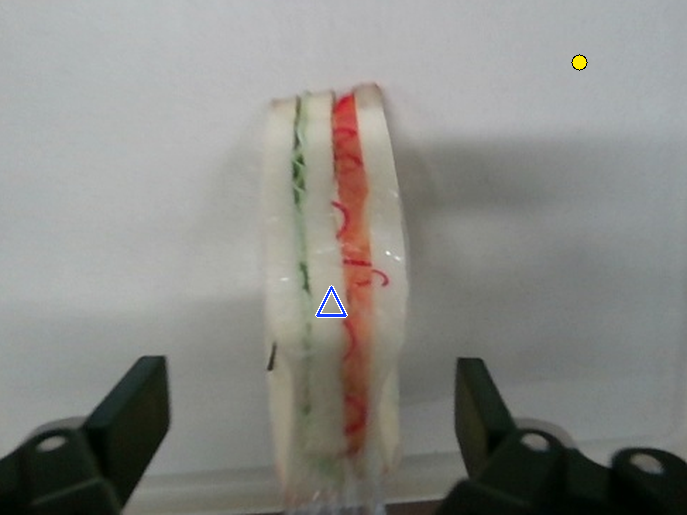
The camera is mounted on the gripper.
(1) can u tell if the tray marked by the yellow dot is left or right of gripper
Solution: My answer: right.
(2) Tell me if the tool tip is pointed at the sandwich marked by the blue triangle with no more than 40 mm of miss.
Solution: Yes
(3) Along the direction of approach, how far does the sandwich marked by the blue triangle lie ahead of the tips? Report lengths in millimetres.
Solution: 10 mm more.
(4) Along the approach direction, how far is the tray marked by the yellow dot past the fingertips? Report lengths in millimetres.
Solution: 81 mm ahead.
